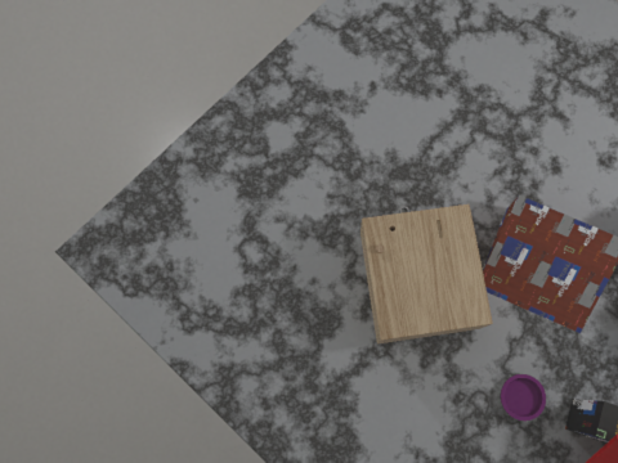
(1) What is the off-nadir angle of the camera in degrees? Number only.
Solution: 14
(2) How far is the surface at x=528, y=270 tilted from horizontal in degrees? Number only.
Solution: 26
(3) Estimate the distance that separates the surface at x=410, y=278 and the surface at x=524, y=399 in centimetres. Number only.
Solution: 23
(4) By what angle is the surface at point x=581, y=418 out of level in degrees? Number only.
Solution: 90
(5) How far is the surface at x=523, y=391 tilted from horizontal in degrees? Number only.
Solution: 0
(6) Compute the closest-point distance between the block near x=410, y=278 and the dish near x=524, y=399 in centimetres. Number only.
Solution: 7
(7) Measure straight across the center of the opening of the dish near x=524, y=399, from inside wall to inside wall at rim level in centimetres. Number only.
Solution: 5
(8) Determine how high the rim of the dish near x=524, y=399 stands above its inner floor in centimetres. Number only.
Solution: 1
